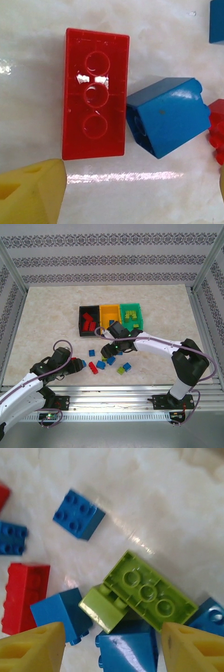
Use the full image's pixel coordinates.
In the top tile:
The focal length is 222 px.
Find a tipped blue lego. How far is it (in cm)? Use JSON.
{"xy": [165, 117], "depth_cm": 11.8}
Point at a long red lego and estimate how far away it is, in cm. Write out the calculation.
Location: (95, 100)
Edges: (93, 157), (97, 31)
Apparent span = √((97 - 93)² + (157 - 31)²) = 126 px
True span ≈ 6.3 cm
Distance = focal length × true span / apparent span = 222 × 6.3 / 126 = 11.1 cm
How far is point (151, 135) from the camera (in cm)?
11.5
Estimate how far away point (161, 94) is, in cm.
11.7
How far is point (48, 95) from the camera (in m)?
0.12
